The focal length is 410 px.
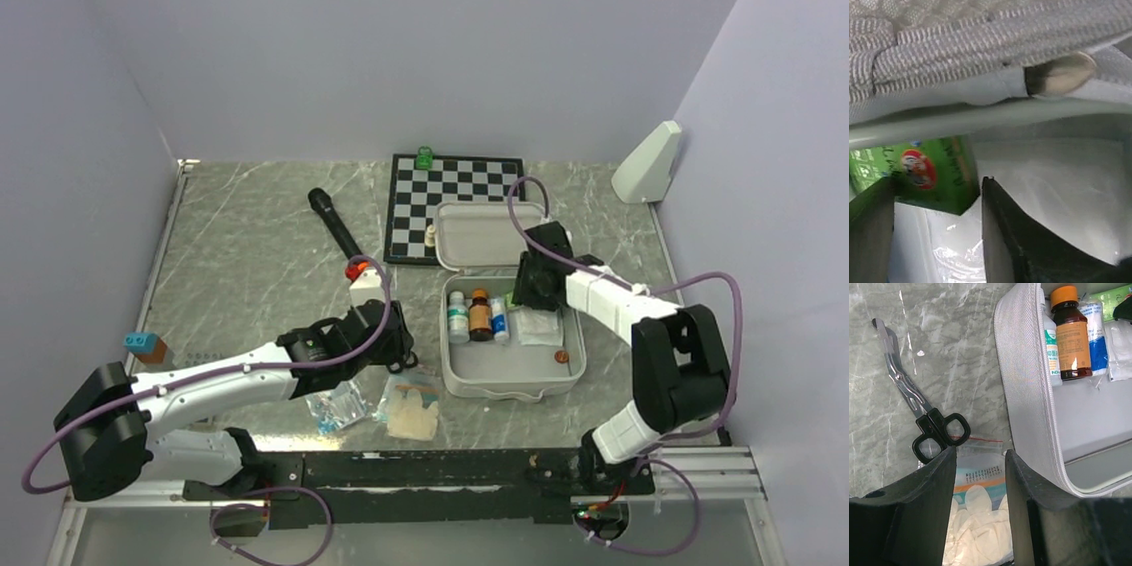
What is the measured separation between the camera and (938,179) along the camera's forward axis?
0.135 m

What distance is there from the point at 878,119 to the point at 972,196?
2.22 inches

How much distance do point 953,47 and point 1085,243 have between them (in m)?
0.112

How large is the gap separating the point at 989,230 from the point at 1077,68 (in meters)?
0.053

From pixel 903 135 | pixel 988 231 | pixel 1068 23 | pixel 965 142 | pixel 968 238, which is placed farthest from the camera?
pixel 968 238

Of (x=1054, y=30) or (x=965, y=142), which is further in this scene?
(x=965, y=142)

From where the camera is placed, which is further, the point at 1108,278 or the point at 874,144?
the point at 874,144

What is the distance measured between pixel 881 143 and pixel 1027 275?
0.158ft

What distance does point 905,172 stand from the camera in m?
0.139

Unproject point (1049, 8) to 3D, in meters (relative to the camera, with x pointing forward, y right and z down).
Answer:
(0.068, 0.009, -0.022)

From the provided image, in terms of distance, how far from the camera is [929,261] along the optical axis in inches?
6.88

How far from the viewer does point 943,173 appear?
13.3 centimetres

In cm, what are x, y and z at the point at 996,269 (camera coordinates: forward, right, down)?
(9.3, 0.1, 2.9)

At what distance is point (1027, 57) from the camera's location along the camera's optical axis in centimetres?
7.0

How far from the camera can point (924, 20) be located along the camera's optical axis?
0.232ft

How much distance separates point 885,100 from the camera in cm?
8.1

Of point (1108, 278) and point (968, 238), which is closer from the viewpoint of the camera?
point (1108, 278)

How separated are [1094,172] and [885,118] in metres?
0.083

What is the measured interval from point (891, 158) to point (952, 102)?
0.059 m

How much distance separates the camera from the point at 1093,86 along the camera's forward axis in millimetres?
82

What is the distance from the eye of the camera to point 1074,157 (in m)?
0.149

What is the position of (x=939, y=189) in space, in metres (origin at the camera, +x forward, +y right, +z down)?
(0.137, -0.017, 0.016)

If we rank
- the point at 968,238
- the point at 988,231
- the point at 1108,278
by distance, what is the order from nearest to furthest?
the point at 1108,278 < the point at 988,231 < the point at 968,238
